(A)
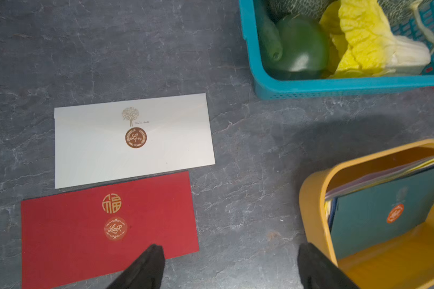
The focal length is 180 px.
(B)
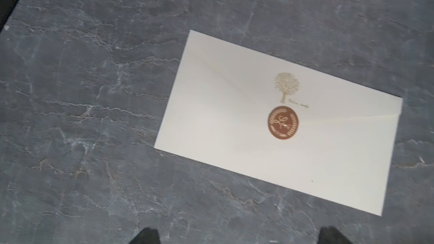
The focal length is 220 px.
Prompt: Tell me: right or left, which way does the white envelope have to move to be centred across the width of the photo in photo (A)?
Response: right

